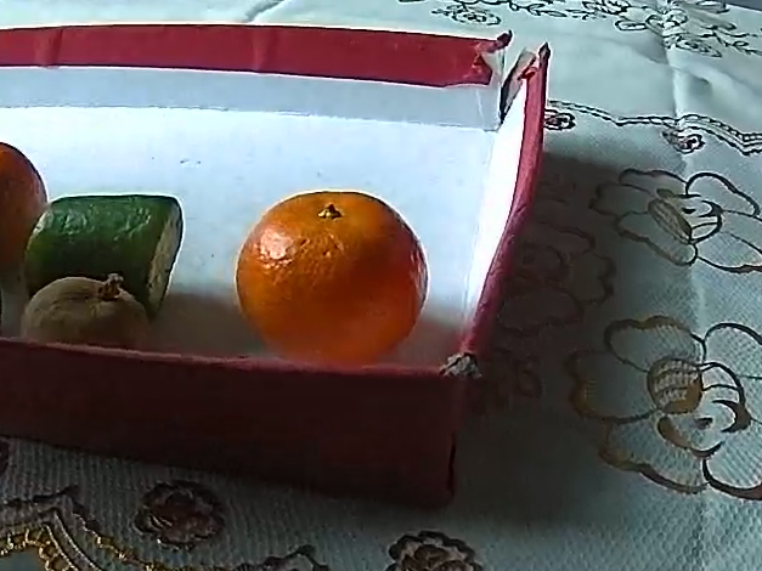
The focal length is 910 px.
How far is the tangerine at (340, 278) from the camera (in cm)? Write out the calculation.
Actual span: about 4.4 cm
Opposite edges: (236, 278), (427, 278)
Span in pixels = 427 - 236 = 191 px
Depth = focal length * actual span / span in pixels = 910 * 4.4 / 191 = 21.0 cm
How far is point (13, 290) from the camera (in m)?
0.24
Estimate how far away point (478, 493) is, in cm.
18.8
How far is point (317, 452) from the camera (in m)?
0.18
